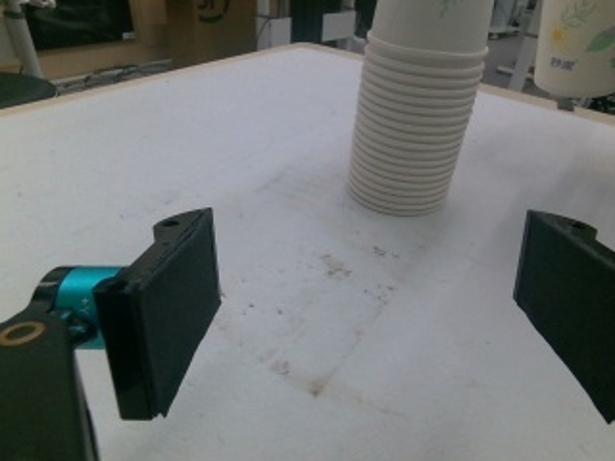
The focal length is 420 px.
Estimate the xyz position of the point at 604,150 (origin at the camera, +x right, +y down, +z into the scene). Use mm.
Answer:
(294, -79, 394)

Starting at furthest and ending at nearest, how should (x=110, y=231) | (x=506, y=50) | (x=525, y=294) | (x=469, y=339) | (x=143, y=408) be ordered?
(x=506, y=50) > (x=110, y=231) > (x=469, y=339) > (x=525, y=294) > (x=143, y=408)

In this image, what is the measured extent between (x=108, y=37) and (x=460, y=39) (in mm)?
2743

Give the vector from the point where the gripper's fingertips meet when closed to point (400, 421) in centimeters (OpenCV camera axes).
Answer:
(2.0, 6.6, 4.5)

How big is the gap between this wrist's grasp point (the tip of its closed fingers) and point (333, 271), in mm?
115

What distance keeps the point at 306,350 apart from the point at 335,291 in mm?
41

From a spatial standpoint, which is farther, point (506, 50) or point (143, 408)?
point (506, 50)

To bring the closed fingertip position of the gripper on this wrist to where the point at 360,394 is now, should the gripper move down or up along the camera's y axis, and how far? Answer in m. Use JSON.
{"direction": "down", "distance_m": 0.059}

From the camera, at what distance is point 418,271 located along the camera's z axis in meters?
0.230

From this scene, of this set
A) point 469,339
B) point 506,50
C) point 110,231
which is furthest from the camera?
point 506,50

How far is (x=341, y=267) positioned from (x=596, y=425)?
13.3cm

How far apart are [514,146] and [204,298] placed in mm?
377

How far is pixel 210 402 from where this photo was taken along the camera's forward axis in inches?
6.38

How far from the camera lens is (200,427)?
0.154 metres

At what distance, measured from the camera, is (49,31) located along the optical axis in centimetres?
222.7

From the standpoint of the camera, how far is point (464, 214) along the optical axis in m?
0.281

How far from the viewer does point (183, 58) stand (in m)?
2.532

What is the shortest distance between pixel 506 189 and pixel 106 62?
2710mm

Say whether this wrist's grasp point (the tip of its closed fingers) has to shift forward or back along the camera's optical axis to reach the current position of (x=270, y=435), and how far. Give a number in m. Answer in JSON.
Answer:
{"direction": "forward", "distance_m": 0.040}

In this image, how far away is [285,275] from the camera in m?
0.222

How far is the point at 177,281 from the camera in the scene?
0.081 metres

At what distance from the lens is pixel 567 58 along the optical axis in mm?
247

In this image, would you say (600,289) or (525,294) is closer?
(600,289)

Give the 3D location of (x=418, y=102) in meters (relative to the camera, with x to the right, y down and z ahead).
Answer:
(0.062, -0.072, 0.232)

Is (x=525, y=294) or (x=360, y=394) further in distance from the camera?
(x=360, y=394)

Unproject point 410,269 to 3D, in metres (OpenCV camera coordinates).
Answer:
(0.058, 0.022, 0.230)

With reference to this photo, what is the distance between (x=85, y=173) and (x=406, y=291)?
0.762 feet
